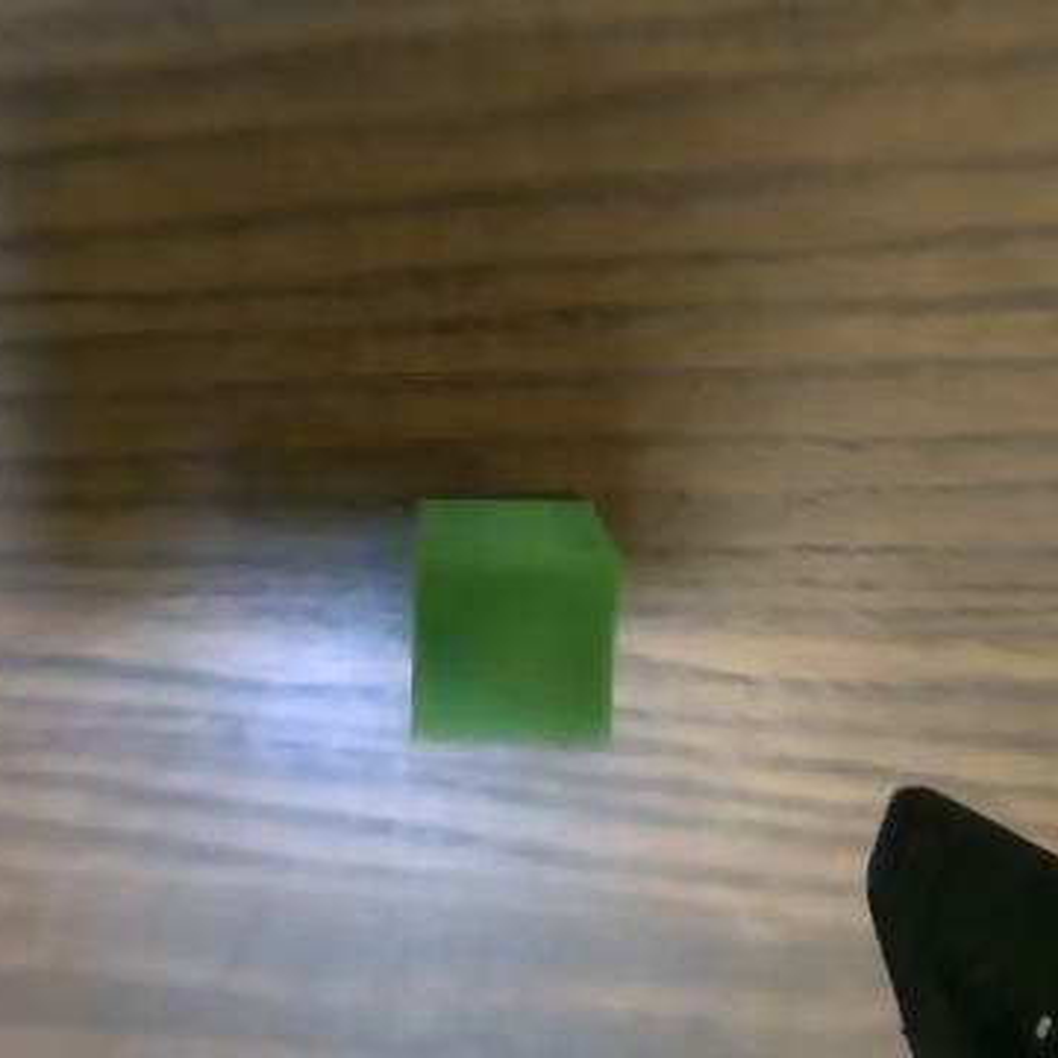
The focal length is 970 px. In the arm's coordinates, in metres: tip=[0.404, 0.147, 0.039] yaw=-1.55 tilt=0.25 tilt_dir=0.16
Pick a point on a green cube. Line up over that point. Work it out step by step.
Green cube: pixel (512, 624)
Where the gripper would land: (411, 713)
Gap right in the picture ≈ 0.012 m
Gap up in the picture ≈ 0.013 m
Picture right, in the arm's axes = (cos(yaw), sin(yaw)) = (cos(-1.55), sin(-1.55)) = (0.021, -1.000)
Picture up, in the arm's axes = (-sin(yaw), cos(yaw)) = (1.000, 0.021)
Move = gap right * picture right + gap up * picture up = 0.012 * (0.021, -1.000) + 0.013 * (1.000, 0.021) = (0.013, -0.012) m
Target = tip + move = (0.404, 0.147) + (0.013, -0.012) = (0.417, 0.135) m
Length of the move = sqrt(0.013^2 + (-0.012)^2) = 0.018 m
Lined up before moving (within 0.02 m)? 0.018 < 0.02, so yes
